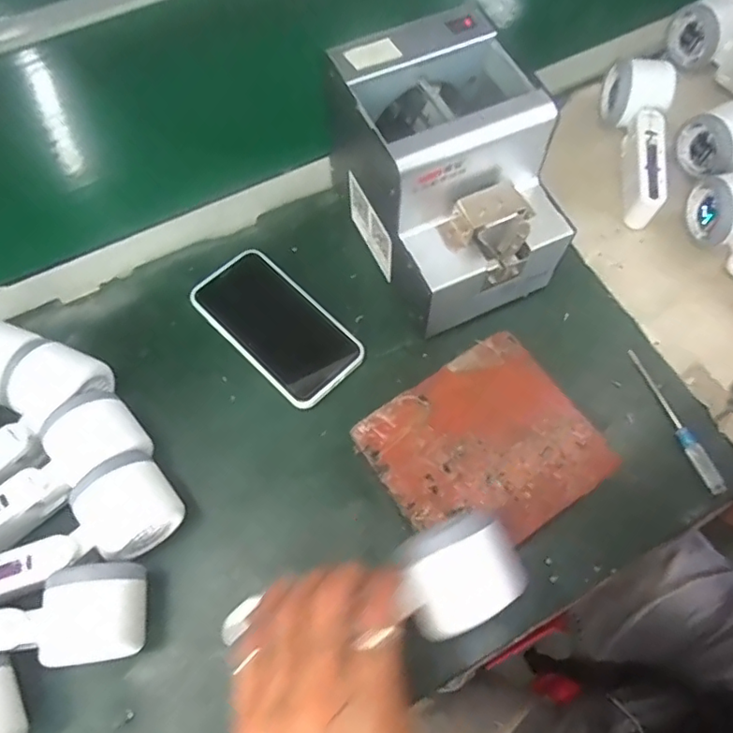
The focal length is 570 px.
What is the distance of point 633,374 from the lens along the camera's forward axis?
1.506ft

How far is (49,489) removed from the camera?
39.4cm

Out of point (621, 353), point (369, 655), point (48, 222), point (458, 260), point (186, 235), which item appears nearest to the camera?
point (369, 655)

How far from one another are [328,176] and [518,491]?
0.333 m

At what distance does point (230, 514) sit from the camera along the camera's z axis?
0.427 m

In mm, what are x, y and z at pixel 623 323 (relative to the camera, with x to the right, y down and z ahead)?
(219, -37, 479)

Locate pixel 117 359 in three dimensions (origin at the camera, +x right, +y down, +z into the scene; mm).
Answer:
(-206, -5, 482)

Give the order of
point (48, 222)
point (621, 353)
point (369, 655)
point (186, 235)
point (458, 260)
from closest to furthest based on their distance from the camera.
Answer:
point (369, 655) → point (458, 260) → point (621, 353) → point (186, 235) → point (48, 222)

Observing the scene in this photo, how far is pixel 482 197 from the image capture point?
40.2cm

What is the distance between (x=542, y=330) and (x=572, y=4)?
31.57 inches

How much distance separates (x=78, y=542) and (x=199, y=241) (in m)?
0.270

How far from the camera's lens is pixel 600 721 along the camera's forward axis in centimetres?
47.9

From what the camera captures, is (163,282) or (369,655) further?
(163,282)

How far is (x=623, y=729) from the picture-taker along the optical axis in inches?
18.10

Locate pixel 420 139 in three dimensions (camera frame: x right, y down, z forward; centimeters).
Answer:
(3.5, -14.7, 37.2)

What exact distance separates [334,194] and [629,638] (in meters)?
0.504

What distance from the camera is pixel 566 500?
382 mm

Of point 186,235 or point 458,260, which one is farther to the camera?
point 186,235

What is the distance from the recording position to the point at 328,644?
0.904 ft

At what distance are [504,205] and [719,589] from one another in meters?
0.416

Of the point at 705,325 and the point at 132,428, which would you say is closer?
the point at 132,428

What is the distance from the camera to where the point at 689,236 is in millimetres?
510

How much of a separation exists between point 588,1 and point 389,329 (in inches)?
33.75
